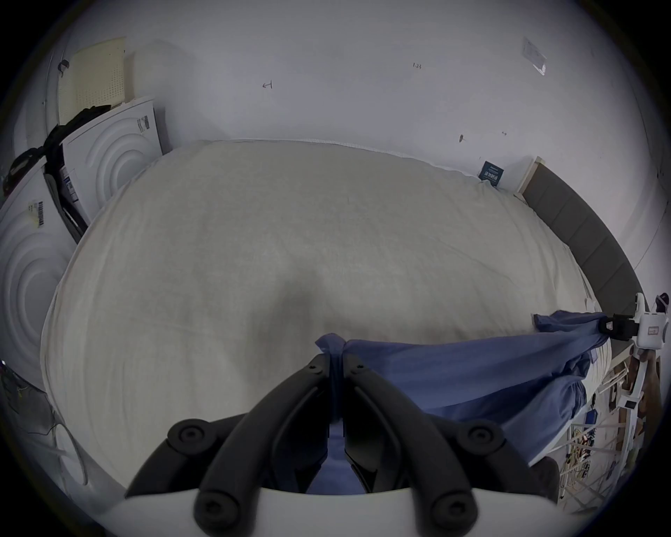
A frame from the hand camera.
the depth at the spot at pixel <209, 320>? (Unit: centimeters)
22.0 cm
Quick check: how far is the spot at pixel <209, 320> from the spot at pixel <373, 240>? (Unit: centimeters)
29.2 cm
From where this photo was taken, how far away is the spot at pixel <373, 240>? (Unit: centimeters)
35.0 cm
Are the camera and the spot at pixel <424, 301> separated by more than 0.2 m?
yes
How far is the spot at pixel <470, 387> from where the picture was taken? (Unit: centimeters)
13.6 cm
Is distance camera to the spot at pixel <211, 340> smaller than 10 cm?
no
